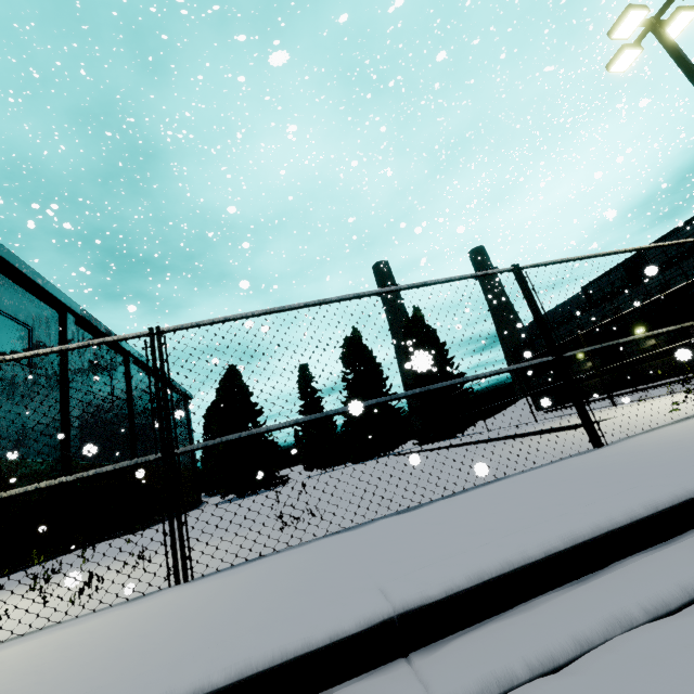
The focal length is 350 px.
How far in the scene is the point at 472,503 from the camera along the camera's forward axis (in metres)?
3.68

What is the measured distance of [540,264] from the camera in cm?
585

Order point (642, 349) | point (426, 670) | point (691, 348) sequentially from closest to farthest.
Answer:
point (426, 670) → point (691, 348) → point (642, 349)

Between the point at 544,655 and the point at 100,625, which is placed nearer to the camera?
the point at 544,655

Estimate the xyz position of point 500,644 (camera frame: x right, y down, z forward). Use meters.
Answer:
(0.71, 1.39, 1.62)

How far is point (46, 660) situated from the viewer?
2.52 meters

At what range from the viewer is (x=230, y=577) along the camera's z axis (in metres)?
3.44

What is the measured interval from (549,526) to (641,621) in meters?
0.68

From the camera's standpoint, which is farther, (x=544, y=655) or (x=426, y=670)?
(x=426, y=670)

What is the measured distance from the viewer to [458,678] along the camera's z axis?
4.84 feet

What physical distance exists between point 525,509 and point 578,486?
64 cm

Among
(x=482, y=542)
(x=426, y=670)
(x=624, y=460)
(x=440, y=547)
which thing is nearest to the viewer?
(x=426, y=670)

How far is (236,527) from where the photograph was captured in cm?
897

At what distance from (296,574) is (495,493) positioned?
225cm

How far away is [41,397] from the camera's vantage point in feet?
66.7

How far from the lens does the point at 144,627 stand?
267cm

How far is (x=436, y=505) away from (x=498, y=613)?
219cm

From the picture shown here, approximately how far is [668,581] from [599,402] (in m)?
27.0

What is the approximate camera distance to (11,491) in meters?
3.74

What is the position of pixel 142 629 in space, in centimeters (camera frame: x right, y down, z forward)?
(-155, 214, 263)

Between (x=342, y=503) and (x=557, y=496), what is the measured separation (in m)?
4.44

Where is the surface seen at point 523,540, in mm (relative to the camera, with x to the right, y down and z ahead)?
(1081, 1188, 2129)

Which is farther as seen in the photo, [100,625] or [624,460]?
[624,460]
